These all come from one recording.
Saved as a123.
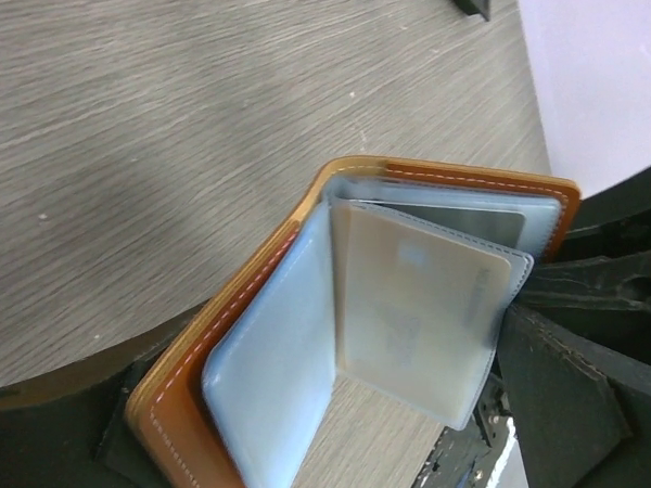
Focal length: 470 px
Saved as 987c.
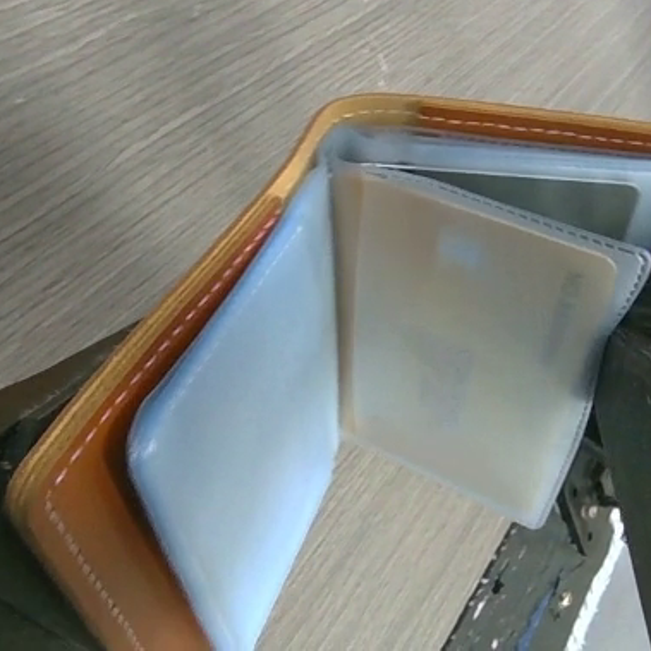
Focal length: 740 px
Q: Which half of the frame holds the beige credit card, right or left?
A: right
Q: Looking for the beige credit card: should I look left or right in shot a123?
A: right
